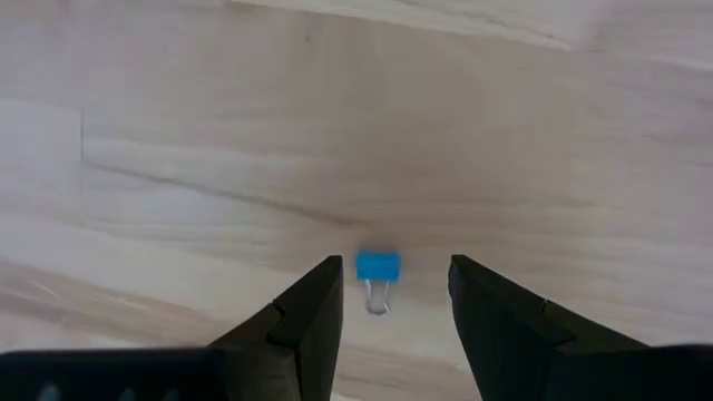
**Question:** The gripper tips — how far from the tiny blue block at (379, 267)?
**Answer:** 0.6in

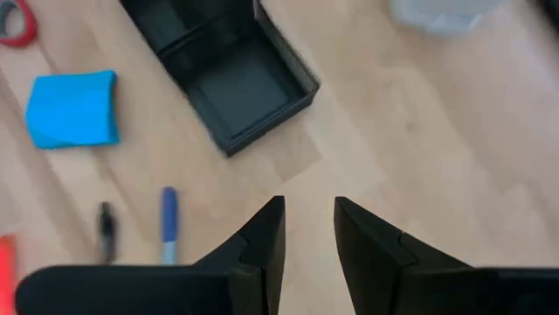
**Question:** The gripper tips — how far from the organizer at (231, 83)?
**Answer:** 8.3in

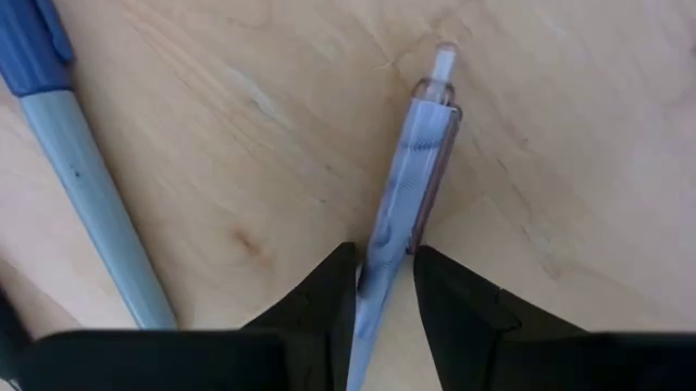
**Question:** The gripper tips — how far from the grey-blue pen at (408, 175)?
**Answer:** 1.3in

